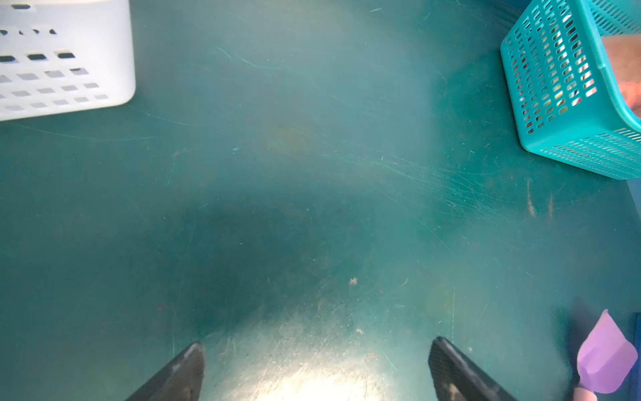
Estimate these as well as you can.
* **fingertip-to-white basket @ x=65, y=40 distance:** 171 mm
